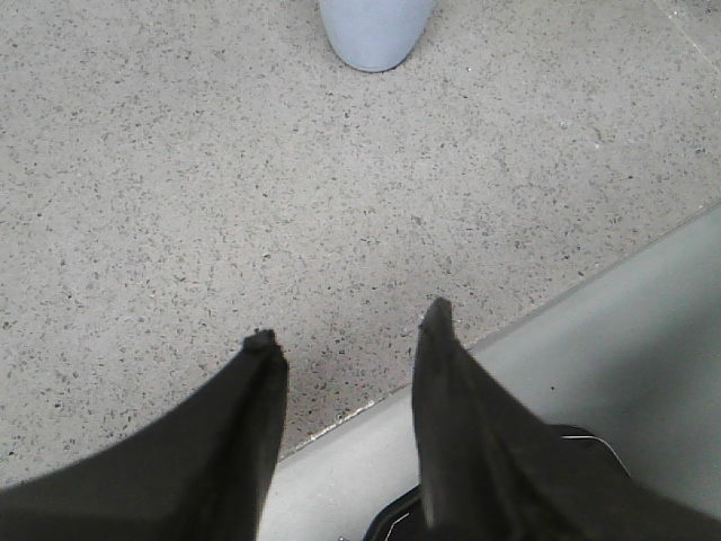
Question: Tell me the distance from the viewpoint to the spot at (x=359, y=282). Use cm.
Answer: 30.7 cm

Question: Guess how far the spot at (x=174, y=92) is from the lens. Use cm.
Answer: 34.3 cm

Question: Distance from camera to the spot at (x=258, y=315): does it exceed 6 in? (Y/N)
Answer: Y

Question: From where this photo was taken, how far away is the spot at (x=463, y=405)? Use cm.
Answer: 9.4 cm

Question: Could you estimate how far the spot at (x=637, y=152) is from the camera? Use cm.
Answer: 34.3 cm

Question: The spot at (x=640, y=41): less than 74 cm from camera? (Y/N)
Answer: Y

